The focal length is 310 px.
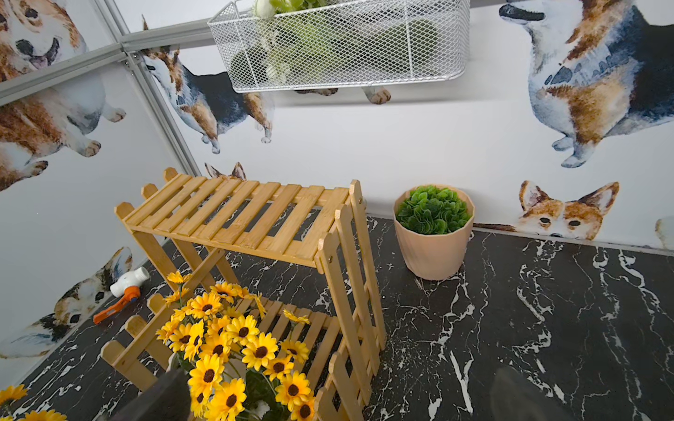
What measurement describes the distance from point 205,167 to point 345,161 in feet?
1.520

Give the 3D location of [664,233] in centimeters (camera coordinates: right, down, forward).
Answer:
(57.3, 3.8, 53.6)

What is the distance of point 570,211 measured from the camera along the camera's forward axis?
1.902 ft

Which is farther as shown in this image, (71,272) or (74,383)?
(71,272)

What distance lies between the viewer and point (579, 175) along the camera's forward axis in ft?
1.769

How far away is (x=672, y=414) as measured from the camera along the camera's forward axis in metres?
0.366

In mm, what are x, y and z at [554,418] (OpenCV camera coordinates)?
(51, 45, 73)

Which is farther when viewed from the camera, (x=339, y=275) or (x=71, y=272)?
(x=71, y=272)

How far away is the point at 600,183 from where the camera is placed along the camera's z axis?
53.2cm

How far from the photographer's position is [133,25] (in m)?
0.726

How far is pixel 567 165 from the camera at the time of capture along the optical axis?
1.764 ft

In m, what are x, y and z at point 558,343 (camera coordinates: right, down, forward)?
(0.321, 0.180, 0.449)

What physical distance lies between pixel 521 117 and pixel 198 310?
0.567m

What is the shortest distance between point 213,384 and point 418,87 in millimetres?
519

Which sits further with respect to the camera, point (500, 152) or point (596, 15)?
point (500, 152)

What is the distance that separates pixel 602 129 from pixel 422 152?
0.945 ft

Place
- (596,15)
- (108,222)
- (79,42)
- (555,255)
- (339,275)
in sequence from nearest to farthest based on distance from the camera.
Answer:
(339,275) < (596,15) < (555,255) < (79,42) < (108,222)

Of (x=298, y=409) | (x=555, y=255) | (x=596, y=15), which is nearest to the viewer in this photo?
(x=298, y=409)

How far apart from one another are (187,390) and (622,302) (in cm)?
62.0

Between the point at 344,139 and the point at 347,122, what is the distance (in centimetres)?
3.8

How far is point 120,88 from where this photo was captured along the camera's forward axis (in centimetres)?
76.1

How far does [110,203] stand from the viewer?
767mm

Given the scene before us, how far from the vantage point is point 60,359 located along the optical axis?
24.31 inches
